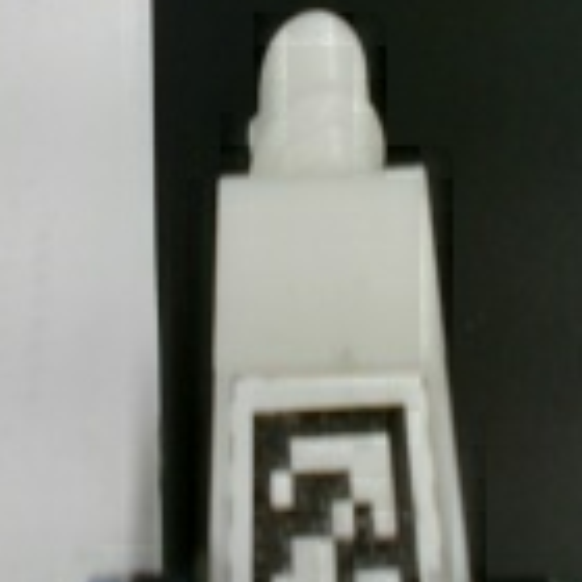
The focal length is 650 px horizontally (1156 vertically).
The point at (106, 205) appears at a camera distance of 5.4 inches.
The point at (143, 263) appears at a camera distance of 5.1 inches.
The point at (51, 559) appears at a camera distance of 4.4 inches.
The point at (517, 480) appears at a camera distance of 4.4 inches.
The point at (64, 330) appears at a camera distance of 5.0 inches.
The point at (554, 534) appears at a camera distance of 4.3 inches.
